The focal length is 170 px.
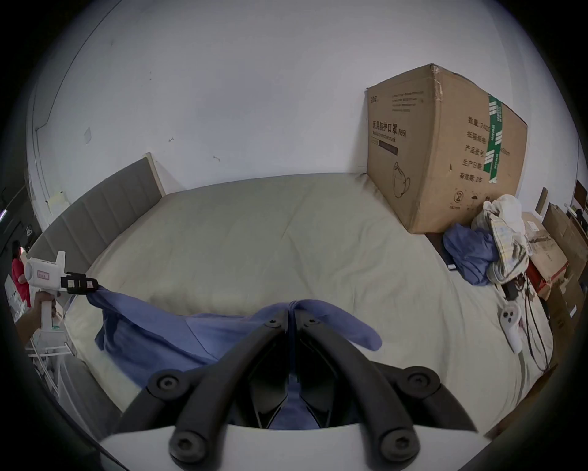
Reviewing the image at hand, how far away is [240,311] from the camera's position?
0.332 metres

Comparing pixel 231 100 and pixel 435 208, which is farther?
pixel 231 100

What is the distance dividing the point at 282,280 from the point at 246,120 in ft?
3.003

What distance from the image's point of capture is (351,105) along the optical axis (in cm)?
73.2

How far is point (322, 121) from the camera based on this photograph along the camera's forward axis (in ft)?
2.665

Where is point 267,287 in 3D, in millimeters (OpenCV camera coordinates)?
(-59, 114, 377)

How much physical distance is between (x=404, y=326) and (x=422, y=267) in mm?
180

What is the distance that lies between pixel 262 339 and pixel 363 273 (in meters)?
0.354

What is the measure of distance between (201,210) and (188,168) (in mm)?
551

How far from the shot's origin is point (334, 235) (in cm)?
49.7

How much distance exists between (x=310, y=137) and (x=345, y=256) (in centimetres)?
75.5

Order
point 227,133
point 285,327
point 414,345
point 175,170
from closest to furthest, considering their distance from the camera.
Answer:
point 285,327 < point 414,345 < point 227,133 < point 175,170

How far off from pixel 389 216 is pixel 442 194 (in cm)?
21.2

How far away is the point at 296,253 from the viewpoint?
0.455 m

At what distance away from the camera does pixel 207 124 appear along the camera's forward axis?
84.7 centimetres

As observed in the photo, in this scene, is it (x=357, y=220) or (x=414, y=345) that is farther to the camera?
(x=357, y=220)

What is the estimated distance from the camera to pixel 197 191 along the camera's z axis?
1.014 m

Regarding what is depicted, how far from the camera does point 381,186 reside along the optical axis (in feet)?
2.325

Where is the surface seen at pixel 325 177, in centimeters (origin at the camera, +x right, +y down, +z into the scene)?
(16.6, -31.4, 89.6)

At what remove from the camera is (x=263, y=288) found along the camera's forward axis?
37.5cm

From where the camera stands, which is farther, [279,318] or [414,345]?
[414,345]

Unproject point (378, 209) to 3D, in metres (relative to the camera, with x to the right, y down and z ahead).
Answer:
(0.314, -0.097, 0.592)

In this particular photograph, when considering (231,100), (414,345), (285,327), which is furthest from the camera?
(231,100)
